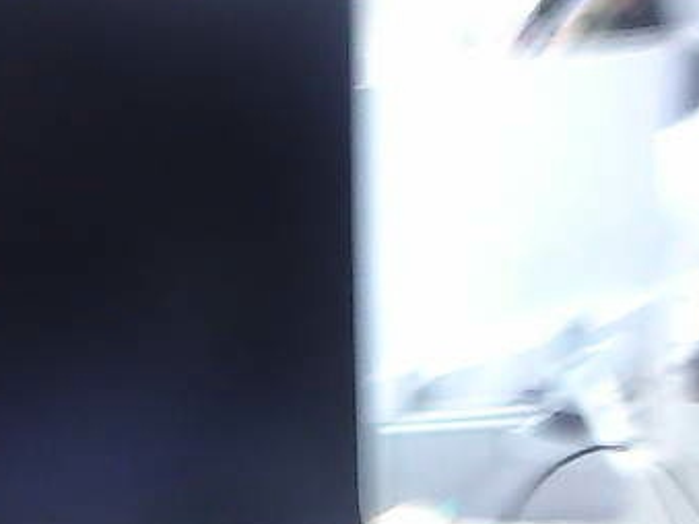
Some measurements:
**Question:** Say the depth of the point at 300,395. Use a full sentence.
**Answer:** The camera sees the point at 300,395 at a depth of 50.8 cm.

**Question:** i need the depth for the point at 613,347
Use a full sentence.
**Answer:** The point at 613,347 appears at a camera distance of 73.1 cm.

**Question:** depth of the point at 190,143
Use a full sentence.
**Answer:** The point at 190,143 sits 47.3 cm from the camera.

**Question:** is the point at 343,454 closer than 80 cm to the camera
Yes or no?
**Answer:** yes

